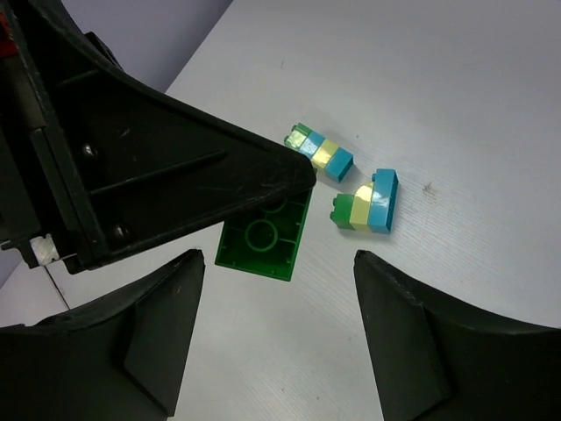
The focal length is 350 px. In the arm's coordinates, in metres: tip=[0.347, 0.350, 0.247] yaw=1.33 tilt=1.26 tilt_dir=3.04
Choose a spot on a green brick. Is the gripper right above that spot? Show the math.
Green brick: pixel (259, 240)
Going straight down, the gripper lands at: (277, 257)
Offset right in the picture: about -0.002 m
Offset up in the picture: about 0.005 m
Picture right, in the arm's axes = (cos(yaw), sin(yaw)) = (cos(1.33), sin(1.33)) = (0.238, 0.971)
Picture up, in the arm's axes = (-sin(yaw), cos(yaw)) = (-0.971, 0.238)
Move = offset right * picture right + offset up * picture up = -0.002 * (0.238, 0.971) + 0.005 * (-0.971, 0.238) = (-0.005, -0.001) m
Goal = tip + move = (0.347, 0.350) + (-0.005, -0.001) = (0.342, 0.349) m
Length of the move = sqrt((-0.005)^2 + (-0.001)^2) = 0.005 m
Lined up (within 0.02 m)? 0.005 < 0.02, so yes
